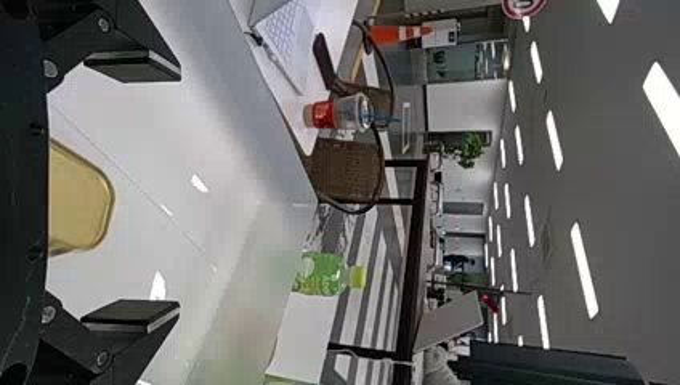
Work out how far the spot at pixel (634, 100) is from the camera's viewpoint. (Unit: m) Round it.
roughly 3.5 metres
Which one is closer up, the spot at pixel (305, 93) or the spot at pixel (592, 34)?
the spot at pixel (305, 93)
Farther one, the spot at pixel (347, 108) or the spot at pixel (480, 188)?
the spot at pixel (480, 188)
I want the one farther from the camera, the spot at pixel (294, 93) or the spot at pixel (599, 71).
the spot at pixel (599, 71)
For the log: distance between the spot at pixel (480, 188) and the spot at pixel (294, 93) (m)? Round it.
roughly 8.7 metres
